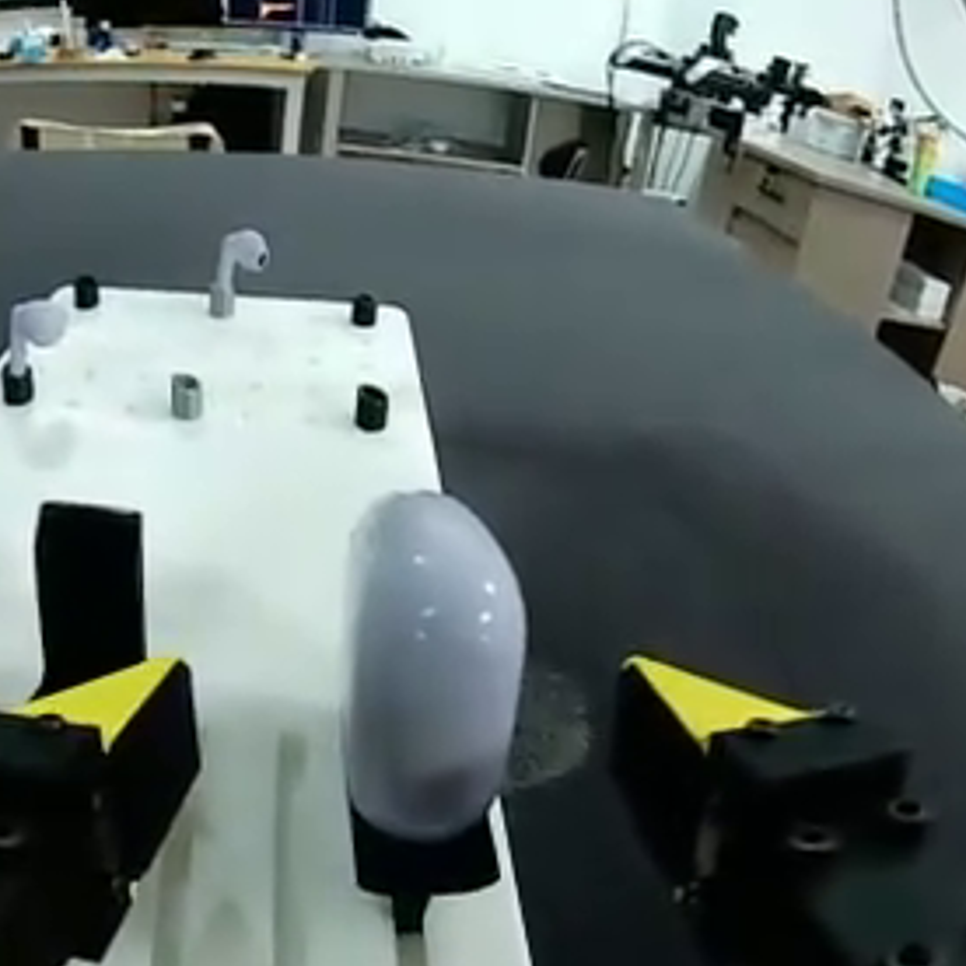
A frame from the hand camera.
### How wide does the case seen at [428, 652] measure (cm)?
2.3

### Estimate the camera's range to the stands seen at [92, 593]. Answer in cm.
12.4

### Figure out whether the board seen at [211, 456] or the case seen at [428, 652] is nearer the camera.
case

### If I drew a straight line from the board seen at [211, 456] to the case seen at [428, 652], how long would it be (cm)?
14.0

